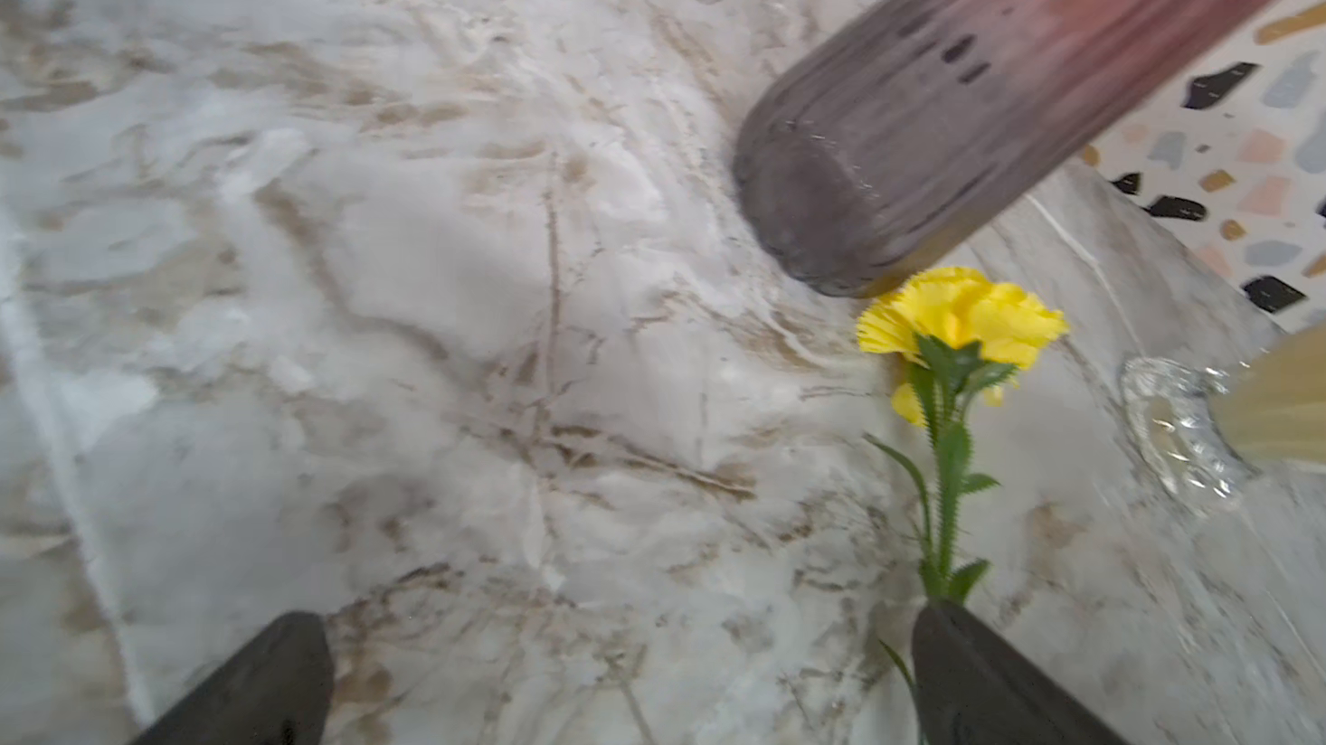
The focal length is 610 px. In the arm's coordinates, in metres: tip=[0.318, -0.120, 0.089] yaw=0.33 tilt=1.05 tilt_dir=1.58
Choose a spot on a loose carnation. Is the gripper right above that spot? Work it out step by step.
Loose carnation: at (961, 313)
Going straight down, the gripper lands at: (471, 639)
Error right in the picture ≈ 0.161 m
Error up in the picture ≈ 0.102 m
Picture right, in the arm's axes = (cos(yaw), sin(yaw)) = (cos(0.33), sin(0.33)) = (0.946, 0.324)
Picture up, in the arm's axes = (-sin(yaw), cos(yaw)) = (-0.324, 0.946)
Move = error right × picture right + error up × picture up = 0.161 × (0.946, 0.324) + 0.102 × (-0.324, 0.946) = (0.119, 0.149) m
Goal = tip + move = (0.318, -0.120) + (0.119, 0.149) = (0.437, 0.029) m
Distance to move = √(0.119² + 0.149²) = 0.191 m
Lined up (within 0.02 m)? 0.191 ≥ 0.02, so no
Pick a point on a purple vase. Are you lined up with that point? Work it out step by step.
Purple vase: at (1078, 37)
Going straight down, the gripper lands at: (471, 639)
Error right in the picture ≈ 0.131 m
Error up in the picture ≈ 0.150 m
Picture right, in the arm's axes = (cos(yaw), sin(yaw)) = (cos(0.33), sin(0.33)) = (0.946, 0.324)
Picture up, in the arm's axes = (-sin(yaw), cos(yaw)) = (-0.324, 0.946)
Move = error right × picture right + error up × picture up = 0.131 × (0.946, 0.324) + 0.150 × (-0.324, 0.946) = (0.075, 0.184) m
Goal = tip + move = (0.318, -0.120) + (0.075, 0.184) = (0.393, 0.064) m
Distance to move = √(0.075² + 0.184²) = 0.199 m
Lined up (within 0.02 m)? 0.199 ≥ 0.02, so no
